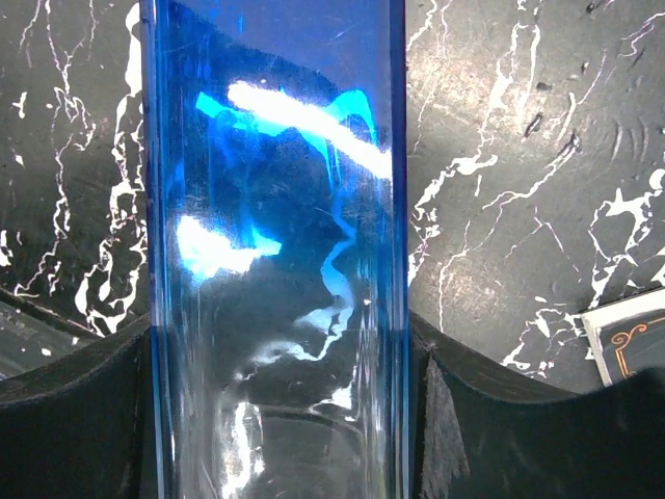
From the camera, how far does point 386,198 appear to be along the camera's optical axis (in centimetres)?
10.3

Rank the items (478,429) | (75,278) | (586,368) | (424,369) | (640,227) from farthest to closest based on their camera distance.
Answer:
(75,278), (586,368), (640,227), (424,369), (478,429)

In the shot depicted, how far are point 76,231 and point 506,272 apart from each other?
10.58 inches

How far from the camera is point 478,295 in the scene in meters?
0.263

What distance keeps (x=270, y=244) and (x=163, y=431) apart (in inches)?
2.01

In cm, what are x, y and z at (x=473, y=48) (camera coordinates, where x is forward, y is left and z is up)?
(23.0, -7.0, 10.1)

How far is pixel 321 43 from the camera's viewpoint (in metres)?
0.100

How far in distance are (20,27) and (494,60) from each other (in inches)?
10.62

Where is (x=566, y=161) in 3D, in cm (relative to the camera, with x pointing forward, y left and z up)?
(23.8, -12.0, 4.5)

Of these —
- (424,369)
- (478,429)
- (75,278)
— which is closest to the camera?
(478,429)

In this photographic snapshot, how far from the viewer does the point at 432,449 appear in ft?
0.304

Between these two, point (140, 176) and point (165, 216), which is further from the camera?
point (140, 176)

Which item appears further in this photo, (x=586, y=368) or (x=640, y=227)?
(x=586, y=368)

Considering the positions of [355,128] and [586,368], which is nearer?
[355,128]

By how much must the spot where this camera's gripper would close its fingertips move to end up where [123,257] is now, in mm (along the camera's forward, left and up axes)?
(138, 121, 14)

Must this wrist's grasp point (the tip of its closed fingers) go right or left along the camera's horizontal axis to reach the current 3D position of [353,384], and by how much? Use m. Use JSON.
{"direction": "right", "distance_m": 0.020}

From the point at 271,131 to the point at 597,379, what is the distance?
0.257m

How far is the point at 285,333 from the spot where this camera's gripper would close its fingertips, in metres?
0.046

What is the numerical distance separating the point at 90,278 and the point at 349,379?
0.253 meters

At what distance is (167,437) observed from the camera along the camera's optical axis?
10.3 centimetres

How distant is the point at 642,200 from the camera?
23.8 centimetres

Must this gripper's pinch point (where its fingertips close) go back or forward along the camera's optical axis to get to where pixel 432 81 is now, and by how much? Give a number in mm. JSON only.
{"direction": "forward", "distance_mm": 88}

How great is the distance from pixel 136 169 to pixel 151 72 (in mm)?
189

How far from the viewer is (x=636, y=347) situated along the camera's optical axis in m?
0.242

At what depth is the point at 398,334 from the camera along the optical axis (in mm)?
106

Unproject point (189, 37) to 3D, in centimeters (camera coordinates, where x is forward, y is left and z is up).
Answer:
(9.8, 3.2, 4.7)

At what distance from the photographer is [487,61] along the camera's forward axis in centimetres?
23.1
